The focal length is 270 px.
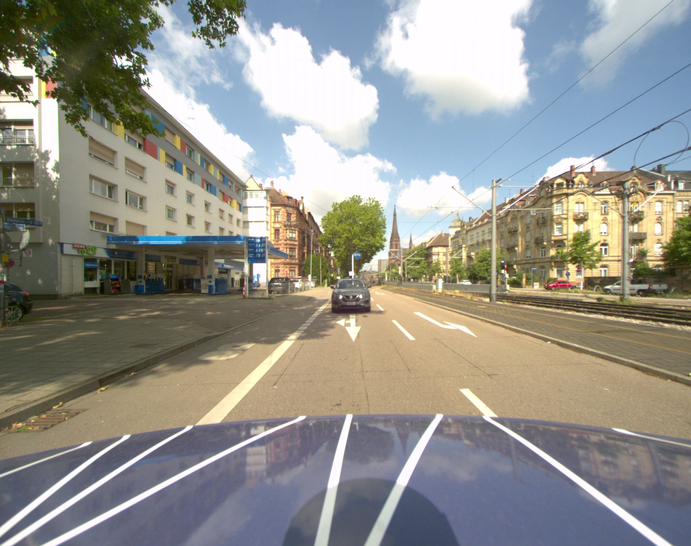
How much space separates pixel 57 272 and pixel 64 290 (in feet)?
4.25

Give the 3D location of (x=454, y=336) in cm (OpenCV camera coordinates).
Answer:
(303, 176, 727)

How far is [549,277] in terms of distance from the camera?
47.3m

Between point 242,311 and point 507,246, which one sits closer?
point 242,311

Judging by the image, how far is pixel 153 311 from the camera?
12.9 meters

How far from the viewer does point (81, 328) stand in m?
8.60

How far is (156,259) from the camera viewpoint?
89.6ft

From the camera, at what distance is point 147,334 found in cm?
800

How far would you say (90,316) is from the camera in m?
11.3

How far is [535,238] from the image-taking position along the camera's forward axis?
50438 millimetres

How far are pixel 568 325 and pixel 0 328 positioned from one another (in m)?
16.8

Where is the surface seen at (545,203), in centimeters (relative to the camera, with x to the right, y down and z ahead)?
(3673, -1265, 4874)

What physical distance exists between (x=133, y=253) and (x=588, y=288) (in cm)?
5043

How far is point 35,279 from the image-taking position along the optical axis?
60.5 ft

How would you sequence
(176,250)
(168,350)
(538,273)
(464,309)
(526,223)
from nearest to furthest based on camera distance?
(168,350) < (464,309) < (176,250) < (538,273) < (526,223)

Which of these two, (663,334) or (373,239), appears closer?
(663,334)

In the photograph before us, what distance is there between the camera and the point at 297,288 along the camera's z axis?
27.1 meters

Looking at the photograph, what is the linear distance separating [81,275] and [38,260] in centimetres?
230

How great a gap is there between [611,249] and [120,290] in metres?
68.2

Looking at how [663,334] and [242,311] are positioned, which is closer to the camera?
[663,334]

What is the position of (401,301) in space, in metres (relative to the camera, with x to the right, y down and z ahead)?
(3.78, 1.95, 17.67)

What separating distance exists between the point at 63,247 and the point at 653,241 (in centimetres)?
7672

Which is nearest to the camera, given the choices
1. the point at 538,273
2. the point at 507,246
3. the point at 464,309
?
the point at 464,309
